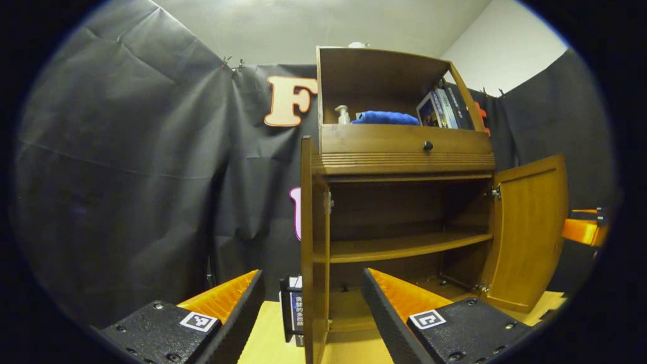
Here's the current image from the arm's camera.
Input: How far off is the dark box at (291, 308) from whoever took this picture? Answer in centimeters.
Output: 41.8
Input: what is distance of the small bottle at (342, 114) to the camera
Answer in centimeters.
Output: 74.0
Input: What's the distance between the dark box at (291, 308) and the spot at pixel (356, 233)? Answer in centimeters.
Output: 43.5
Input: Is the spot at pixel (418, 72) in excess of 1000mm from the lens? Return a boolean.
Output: False
